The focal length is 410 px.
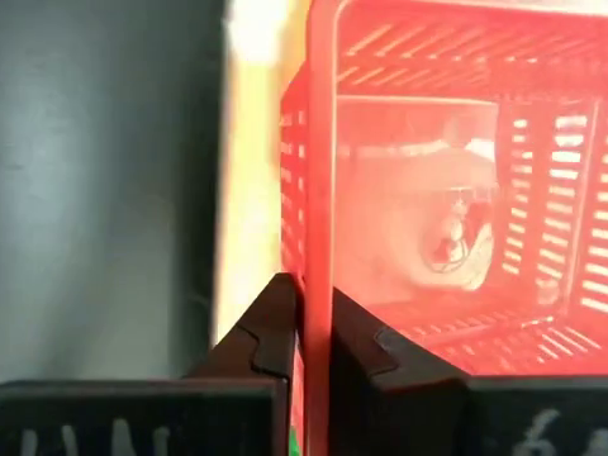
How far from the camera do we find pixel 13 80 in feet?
1.030

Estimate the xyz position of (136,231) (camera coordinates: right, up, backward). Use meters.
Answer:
(-0.155, -0.003, -0.365)

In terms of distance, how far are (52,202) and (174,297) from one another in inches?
5.42

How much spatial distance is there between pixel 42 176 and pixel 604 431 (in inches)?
15.31

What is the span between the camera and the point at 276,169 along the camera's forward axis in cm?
25.8

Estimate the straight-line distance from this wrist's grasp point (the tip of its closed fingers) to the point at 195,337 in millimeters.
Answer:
321

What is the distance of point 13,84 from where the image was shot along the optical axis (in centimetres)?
31.4

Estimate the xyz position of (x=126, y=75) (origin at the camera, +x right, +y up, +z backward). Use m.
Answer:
(-0.158, 0.136, -0.348)

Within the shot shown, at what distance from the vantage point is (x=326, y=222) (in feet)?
0.247

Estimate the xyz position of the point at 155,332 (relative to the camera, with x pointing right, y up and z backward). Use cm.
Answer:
(-14.3, -10.0, -38.2)

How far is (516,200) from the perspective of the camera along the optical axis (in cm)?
25.8

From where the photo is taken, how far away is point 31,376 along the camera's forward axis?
0.341m

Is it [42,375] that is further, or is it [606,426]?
[42,375]

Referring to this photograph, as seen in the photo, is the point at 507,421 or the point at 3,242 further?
the point at 3,242

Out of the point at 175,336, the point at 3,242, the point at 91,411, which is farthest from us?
the point at 175,336

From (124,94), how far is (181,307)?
20.4cm

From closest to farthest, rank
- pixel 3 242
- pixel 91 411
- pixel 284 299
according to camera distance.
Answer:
1. pixel 91 411
2. pixel 284 299
3. pixel 3 242

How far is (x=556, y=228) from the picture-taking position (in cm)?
25.5

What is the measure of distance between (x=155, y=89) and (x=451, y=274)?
0.953ft

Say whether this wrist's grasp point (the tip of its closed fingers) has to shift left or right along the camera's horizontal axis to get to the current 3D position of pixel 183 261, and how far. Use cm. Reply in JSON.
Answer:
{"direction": "left", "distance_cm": 11.7}

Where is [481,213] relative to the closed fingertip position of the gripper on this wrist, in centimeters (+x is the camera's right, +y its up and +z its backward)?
(10.7, 2.7, -14.8)

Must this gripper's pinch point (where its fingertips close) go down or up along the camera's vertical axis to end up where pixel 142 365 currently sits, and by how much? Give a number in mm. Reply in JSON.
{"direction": "down", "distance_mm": 114}

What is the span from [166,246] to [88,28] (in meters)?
0.202

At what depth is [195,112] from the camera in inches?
14.80

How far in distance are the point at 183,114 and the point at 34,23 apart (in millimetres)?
139

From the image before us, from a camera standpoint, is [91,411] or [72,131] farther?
[72,131]

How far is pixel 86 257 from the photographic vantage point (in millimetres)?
350
